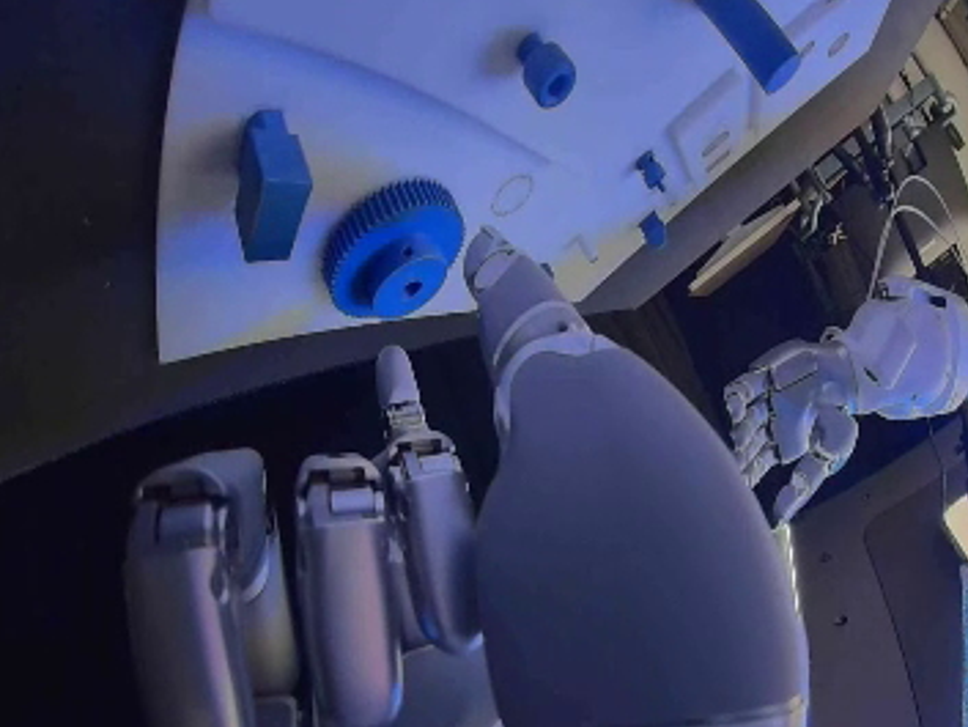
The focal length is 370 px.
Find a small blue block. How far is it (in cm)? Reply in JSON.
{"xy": [275, 171], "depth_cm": 6.6}
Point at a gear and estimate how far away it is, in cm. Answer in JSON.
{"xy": [388, 256], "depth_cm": 12.9}
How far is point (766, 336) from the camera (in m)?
2.133
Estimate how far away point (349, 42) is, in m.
0.064
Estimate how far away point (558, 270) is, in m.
0.296
